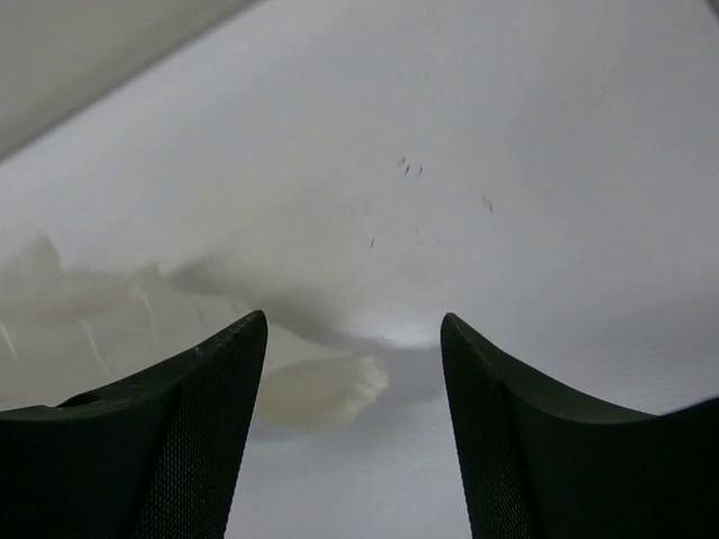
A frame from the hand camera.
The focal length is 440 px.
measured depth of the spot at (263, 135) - 512 millimetres.
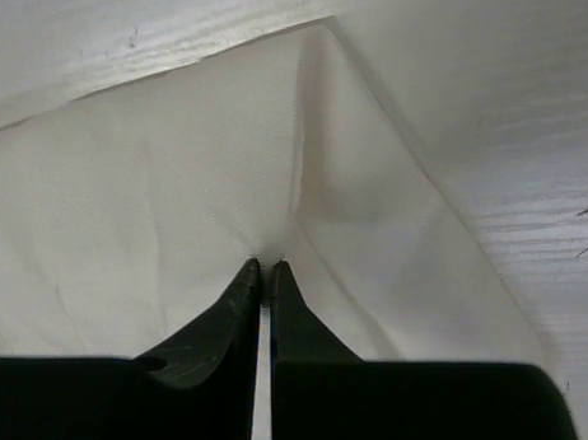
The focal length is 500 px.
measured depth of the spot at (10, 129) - 178 millimetres.
